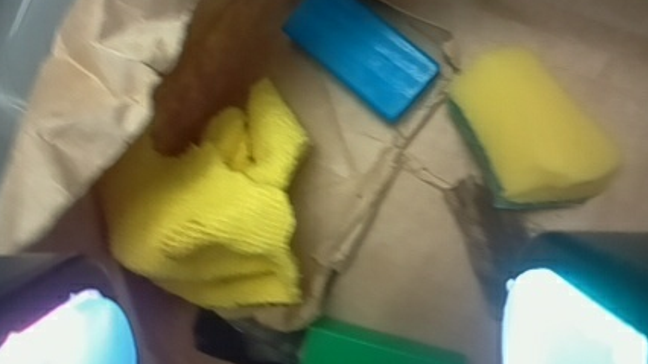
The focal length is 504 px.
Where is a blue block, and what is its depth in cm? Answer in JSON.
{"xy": [359, 49], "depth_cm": 20.1}
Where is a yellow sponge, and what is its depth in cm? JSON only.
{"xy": [529, 130], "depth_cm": 16.3}
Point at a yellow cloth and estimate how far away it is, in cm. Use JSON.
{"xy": [215, 206], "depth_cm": 15.8}
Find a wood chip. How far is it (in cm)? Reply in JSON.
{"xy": [484, 235], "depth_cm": 18.2}
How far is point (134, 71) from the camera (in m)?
0.128
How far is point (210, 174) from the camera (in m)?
0.167
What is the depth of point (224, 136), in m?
0.200
